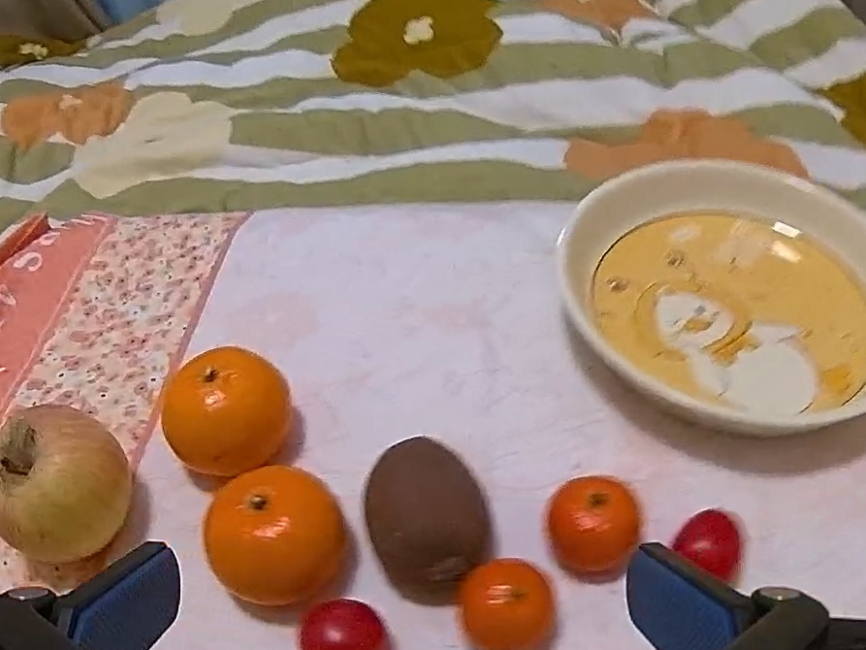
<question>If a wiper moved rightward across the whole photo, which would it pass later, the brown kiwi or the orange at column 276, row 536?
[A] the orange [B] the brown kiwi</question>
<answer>B</answer>
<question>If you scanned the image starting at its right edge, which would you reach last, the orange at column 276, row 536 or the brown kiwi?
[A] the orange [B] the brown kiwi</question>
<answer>A</answer>
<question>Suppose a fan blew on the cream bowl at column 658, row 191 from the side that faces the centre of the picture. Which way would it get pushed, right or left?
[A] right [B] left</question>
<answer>A</answer>
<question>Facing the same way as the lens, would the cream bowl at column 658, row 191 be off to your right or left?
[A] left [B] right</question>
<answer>B</answer>
